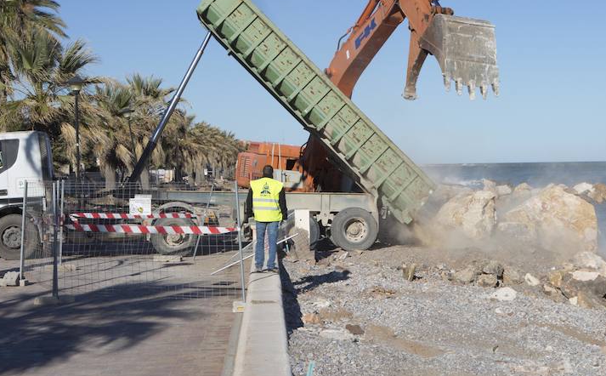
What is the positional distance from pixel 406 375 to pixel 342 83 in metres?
10.5

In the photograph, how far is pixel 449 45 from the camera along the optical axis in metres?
13.0

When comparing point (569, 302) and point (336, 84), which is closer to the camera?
point (569, 302)

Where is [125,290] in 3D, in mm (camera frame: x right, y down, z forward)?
(-2697, 1555, 10406)

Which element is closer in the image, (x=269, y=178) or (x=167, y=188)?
(x=269, y=178)

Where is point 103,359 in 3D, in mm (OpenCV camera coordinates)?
(-1975, 1694, 6784)

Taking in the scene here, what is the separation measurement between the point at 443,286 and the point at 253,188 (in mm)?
4223

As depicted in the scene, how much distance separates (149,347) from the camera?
23.6 ft

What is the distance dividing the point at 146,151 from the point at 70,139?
20.9 feet

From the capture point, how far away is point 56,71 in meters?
21.2

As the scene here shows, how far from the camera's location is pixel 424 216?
15.3 m

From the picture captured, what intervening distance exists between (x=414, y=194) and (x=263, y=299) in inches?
299

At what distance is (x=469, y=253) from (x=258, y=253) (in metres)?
5.93

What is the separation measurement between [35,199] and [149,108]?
73.9ft

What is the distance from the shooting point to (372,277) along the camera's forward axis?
12270 mm

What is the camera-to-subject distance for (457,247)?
15.3 m

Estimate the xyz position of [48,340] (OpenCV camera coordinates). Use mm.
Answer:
(-2803, 1677, 7544)

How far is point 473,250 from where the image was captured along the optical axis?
48.4 ft

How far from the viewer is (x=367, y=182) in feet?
49.6

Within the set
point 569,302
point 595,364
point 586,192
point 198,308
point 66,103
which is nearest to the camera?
point 595,364

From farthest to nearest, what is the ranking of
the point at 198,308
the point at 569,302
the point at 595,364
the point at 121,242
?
1. the point at 121,242
2. the point at 569,302
3. the point at 198,308
4. the point at 595,364

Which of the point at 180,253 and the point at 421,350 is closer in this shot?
the point at 421,350

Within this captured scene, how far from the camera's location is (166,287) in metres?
10.7
